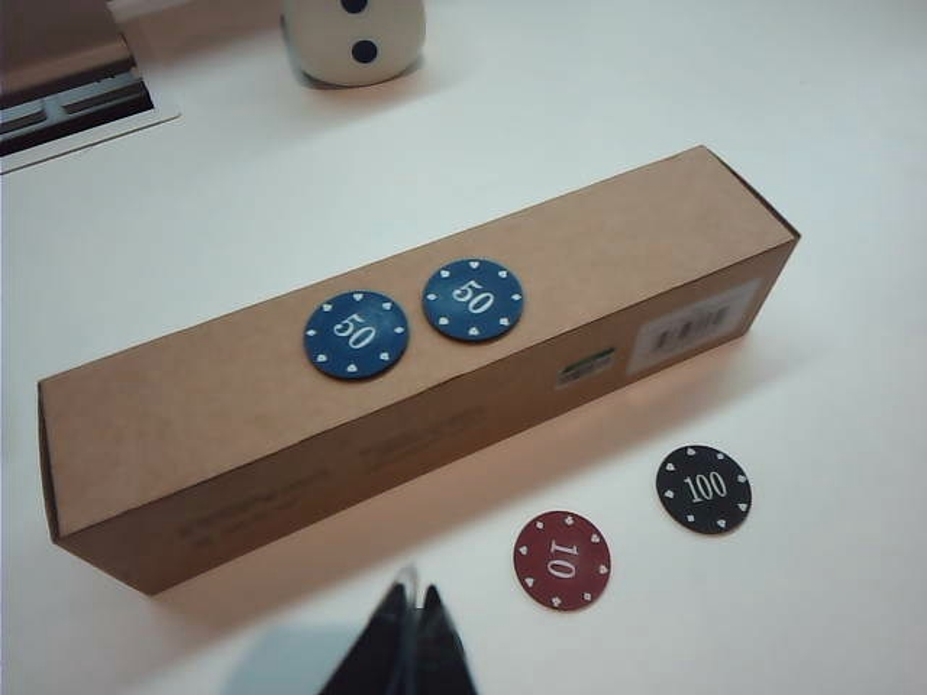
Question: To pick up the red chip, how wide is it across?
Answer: 0.038 m

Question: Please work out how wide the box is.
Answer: 0.089 m

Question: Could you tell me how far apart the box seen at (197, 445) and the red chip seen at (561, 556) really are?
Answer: 0.144 m

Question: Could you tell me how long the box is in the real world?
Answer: 0.288 m

